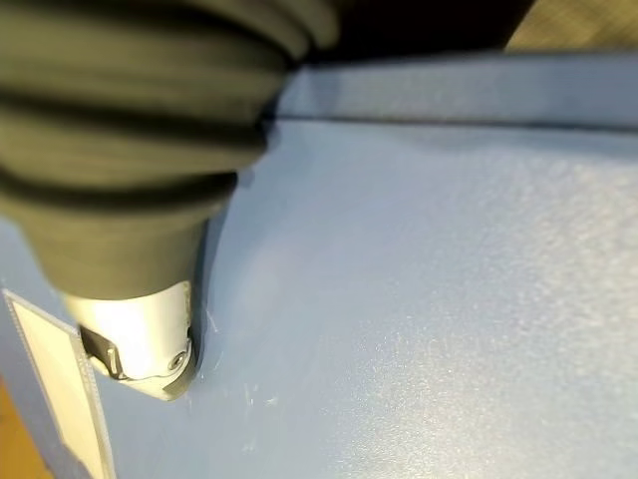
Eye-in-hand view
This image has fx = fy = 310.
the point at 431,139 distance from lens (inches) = 2.5
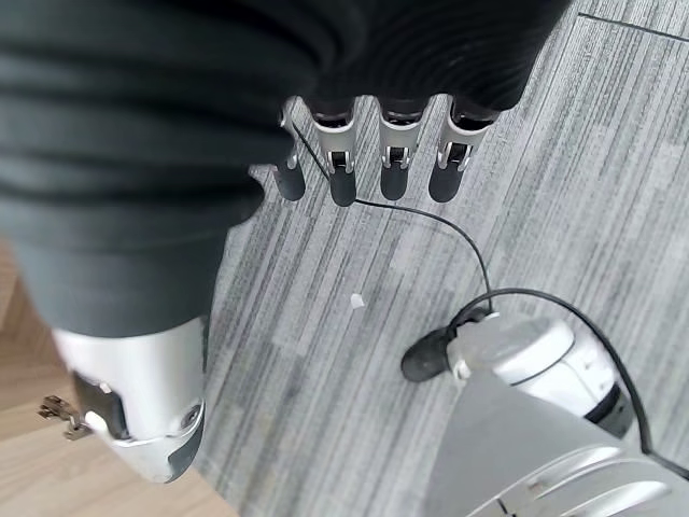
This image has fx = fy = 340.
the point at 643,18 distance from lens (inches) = 21.6
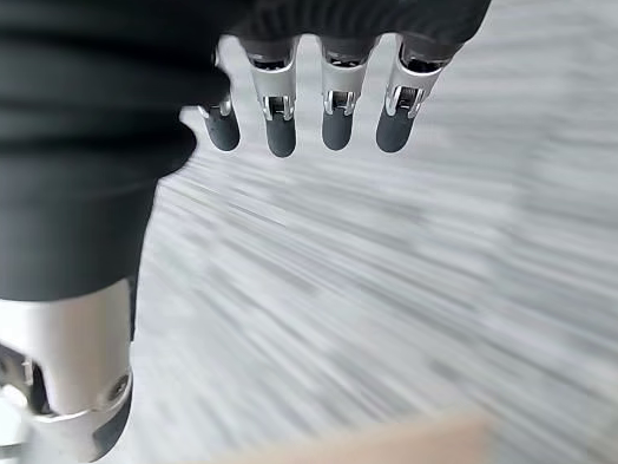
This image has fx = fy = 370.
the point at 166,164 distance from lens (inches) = 2.5
